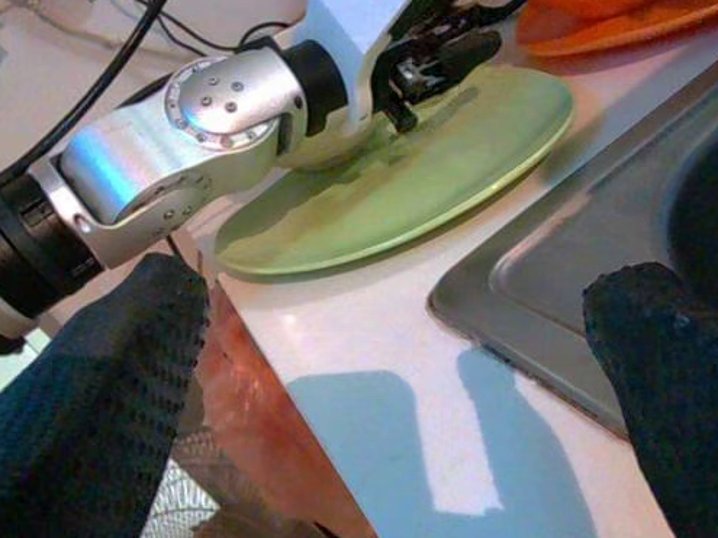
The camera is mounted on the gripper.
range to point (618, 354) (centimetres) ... 9
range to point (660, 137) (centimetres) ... 25
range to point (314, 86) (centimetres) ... 27
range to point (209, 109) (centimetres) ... 26
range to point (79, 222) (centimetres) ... 24
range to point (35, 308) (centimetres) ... 25
